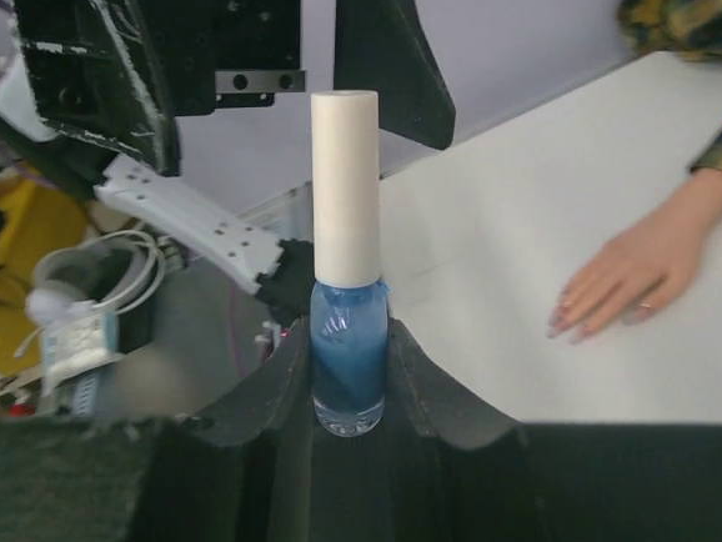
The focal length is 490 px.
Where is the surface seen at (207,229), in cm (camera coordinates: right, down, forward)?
(-15.8, -4.3, 50.3)

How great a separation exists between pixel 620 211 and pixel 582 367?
20.2cm

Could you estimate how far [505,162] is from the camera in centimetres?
68.9

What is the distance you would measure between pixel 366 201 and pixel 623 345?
456 millimetres

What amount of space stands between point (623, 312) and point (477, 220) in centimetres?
22.1

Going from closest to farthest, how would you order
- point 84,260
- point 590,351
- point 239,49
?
1. point 239,49
2. point 590,351
3. point 84,260

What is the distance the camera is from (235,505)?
2.08 inches

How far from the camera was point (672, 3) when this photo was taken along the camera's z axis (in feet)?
2.17

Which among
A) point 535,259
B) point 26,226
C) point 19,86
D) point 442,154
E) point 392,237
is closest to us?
point 19,86

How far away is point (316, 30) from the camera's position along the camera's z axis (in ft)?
2.15

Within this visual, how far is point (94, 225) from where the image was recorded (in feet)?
8.72

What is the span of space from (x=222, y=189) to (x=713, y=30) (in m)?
0.73

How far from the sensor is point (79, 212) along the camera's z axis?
2.76 meters

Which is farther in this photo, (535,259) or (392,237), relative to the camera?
(392,237)

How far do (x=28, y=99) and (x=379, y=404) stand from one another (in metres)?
0.43

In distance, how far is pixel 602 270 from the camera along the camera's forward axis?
1.652ft

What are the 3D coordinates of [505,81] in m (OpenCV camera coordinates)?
(0.224, -0.294, 0.758)

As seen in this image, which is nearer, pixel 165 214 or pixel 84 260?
pixel 165 214

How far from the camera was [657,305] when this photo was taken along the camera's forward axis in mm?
470

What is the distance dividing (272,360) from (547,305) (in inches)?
18.97

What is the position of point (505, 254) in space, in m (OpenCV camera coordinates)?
(0.177, -0.021, 0.598)

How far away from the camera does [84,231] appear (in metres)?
2.73
